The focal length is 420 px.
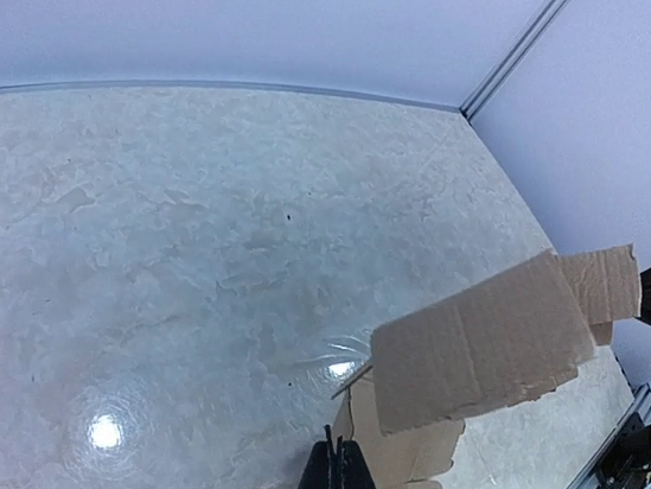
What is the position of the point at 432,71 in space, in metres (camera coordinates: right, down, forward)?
(0.215, -0.349, 0.780)

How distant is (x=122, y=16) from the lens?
437 mm

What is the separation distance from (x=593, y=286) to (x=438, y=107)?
77.7cm

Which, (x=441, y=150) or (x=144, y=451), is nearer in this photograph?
(x=144, y=451)

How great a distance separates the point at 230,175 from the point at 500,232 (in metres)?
0.454

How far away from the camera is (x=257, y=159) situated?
20.62 inches

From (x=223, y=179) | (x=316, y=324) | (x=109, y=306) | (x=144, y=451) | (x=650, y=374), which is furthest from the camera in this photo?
(x=650, y=374)

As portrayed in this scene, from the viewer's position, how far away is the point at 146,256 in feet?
1.261

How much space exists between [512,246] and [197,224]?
0.511 m

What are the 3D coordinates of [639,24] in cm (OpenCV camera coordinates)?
(59.5, -42.0, 56.0)

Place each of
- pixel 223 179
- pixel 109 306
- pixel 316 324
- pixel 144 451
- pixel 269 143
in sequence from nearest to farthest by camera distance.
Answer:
pixel 144 451, pixel 109 306, pixel 316 324, pixel 223 179, pixel 269 143

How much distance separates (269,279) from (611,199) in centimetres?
67.4

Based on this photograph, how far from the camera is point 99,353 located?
12.35 inches

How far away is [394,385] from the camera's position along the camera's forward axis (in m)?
0.165

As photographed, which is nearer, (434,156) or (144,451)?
(144,451)

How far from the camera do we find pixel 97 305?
33.6cm

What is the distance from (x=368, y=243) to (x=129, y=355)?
310 millimetres

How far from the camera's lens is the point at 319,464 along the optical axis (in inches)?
3.11

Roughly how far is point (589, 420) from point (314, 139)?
59.7 centimetres

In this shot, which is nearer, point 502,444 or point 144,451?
point 144,451

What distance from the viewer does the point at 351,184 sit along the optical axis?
57.3 cm

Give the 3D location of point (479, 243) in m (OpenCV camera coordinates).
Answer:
(0.240, -0.001, 0.623)

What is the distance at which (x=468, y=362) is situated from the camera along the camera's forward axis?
149 millimetres
